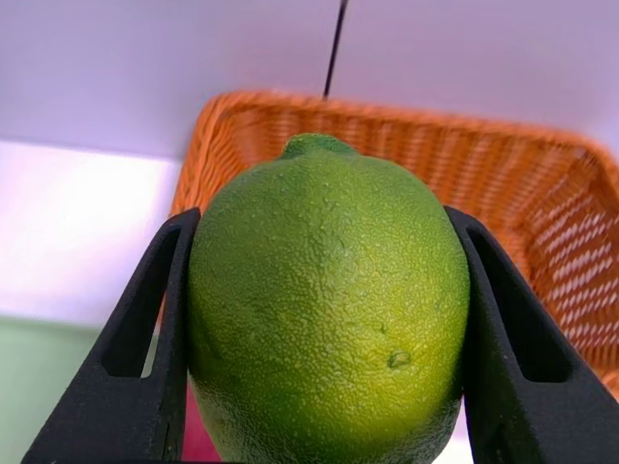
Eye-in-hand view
The spot at pixel [194, 293] is at a depth of 9.8 cm.
Looking through the camera, the spot at pixel [156, 389] is about 7.7 cm away.
The Euclidean distance from the spot at pixel [194, 293] to the spot at pixel [61, 204] measures 33.5 cm.
Measured from the camera, the spot at pixel [26, 254] is 35.3 cm away.
The real-world distance between the spot at pixel [26, 254] and the spot at pixel [340, 99] is approximately 25.9 cm.
From the lens, the spot at pixel [380, 146] is about 37.0 cm away.
The 3D distance between the spot at pixel [380, 146] and the spot at pixel [156, 389] comes to 31.5 cm.
The scene depth at the spot at pixel [61, 204] is 38.2 cm.
